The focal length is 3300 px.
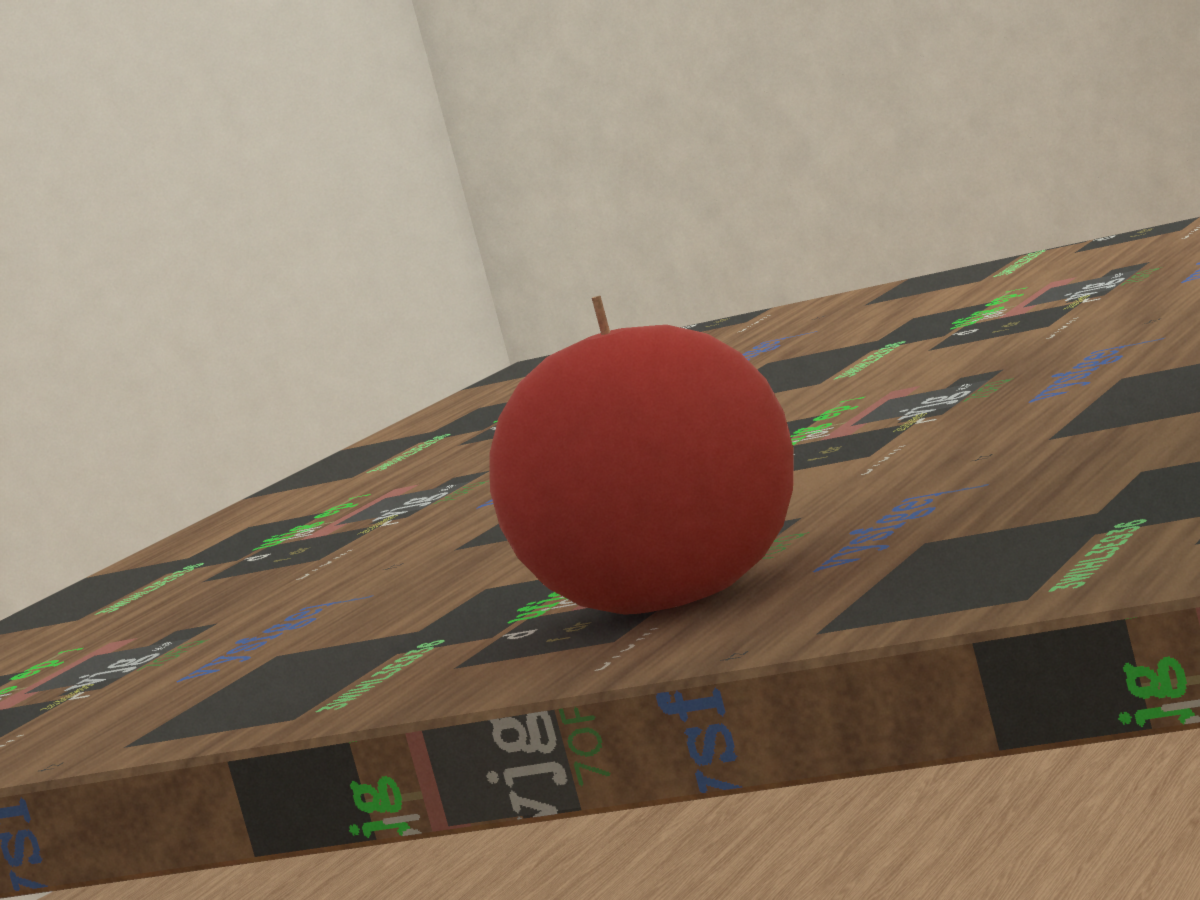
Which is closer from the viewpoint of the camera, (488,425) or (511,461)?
(511,461)

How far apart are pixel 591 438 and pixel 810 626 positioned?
0.08m

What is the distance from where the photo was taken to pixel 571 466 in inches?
33.21

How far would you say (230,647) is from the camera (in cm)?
100.1

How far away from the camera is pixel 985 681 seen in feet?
2.48

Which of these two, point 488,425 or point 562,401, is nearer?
point 562,401

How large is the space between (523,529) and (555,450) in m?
0.03

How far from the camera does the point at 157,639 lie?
1051 mm

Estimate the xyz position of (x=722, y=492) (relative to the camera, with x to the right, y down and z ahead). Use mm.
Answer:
(31, 11, 845)

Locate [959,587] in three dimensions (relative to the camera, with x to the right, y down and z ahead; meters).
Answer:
(0.088, 0.034, 0.809)

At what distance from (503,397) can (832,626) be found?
65.9 centimetres

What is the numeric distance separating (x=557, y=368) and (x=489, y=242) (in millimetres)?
3955

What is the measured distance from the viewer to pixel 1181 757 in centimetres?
337.2

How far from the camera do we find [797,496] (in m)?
1.00

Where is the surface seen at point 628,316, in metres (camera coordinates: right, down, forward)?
(0.040, -0.189, 4.677)

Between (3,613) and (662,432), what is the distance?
335.2 centimetres

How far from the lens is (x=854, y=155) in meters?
4.36

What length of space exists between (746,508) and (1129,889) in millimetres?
2221

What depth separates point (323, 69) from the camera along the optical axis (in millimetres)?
4619

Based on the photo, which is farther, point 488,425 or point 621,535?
point 488,425

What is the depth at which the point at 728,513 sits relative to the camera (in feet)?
2.78
